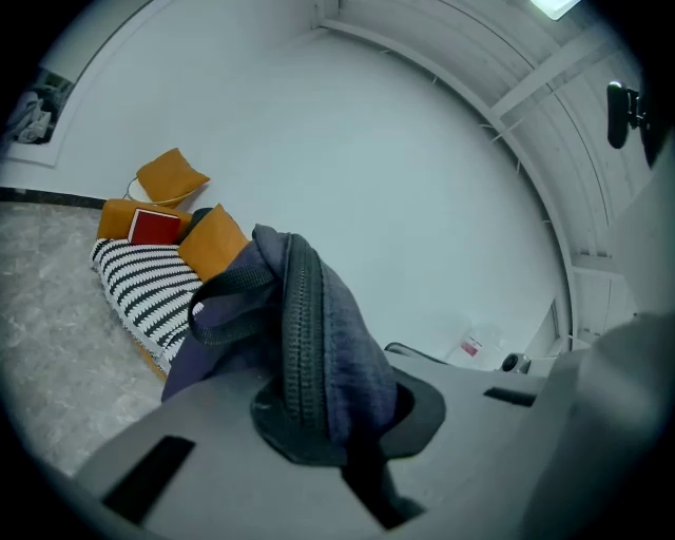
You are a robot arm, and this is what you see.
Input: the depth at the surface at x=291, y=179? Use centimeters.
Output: Maybe 88.4 centimeters.
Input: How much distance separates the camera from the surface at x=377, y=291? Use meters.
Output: The camera is 0.960 meters from the surface at x=377, y=291.
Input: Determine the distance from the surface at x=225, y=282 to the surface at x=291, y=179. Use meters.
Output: It comes to 0.991 meters.
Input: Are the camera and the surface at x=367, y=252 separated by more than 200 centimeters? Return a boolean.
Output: false
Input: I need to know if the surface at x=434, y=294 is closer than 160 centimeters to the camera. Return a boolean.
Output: true
